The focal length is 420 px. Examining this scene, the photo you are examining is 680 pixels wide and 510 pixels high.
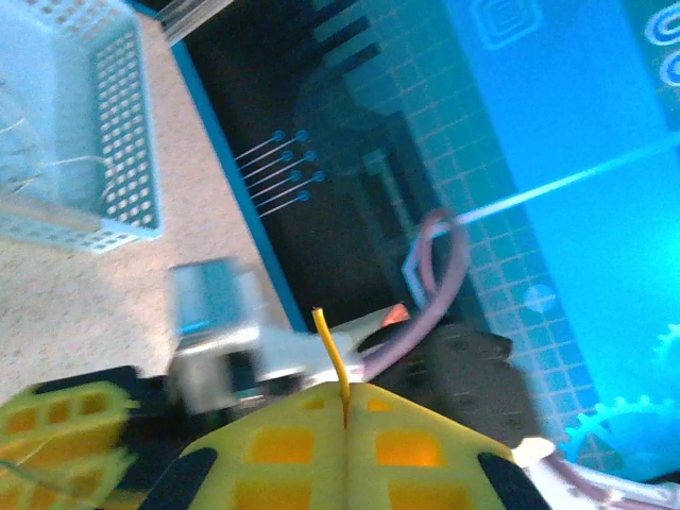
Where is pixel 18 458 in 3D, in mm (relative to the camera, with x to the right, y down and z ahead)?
(-114, 72, 145)

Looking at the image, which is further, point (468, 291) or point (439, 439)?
point (468, 291)

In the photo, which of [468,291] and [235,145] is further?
[235,145]

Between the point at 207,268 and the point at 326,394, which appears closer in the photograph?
the point at 326,394

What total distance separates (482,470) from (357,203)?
0.634m

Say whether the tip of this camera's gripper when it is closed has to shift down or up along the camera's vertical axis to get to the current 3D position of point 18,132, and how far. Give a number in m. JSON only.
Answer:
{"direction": "up", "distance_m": 0.150}

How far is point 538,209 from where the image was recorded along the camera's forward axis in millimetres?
596

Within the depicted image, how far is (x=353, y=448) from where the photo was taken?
6.4 cm

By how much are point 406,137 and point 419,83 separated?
0.262 ft

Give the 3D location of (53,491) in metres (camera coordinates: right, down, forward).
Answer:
(-0.095, 0.078, 0.135)

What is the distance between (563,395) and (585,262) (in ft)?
0.697

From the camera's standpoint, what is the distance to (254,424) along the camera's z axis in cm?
7.1

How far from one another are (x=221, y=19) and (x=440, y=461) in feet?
2.598

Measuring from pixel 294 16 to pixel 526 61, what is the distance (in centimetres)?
35.9

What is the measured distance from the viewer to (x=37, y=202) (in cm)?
29.6

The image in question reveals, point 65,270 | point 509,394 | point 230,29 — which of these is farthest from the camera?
point 230,29

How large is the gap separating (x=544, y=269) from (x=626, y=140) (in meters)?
0.200

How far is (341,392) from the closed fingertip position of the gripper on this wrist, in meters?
0.012

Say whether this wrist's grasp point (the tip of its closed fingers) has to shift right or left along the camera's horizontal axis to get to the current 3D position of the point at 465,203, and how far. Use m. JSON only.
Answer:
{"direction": "right", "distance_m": 0.190}

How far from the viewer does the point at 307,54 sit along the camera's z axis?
0.660 m

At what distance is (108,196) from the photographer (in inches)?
16.99

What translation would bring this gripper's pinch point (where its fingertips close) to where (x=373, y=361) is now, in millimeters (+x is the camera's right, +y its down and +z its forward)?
(13, 13, 88)

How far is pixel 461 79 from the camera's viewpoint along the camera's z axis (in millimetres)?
594

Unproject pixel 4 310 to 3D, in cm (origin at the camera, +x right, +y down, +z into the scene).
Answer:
(-26.9, 4.5, 32.8)

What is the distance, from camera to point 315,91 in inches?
26.30

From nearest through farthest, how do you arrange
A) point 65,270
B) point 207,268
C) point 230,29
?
point 207,268 < point 65,270 < point 230,29

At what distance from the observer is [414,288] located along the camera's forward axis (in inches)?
26.69
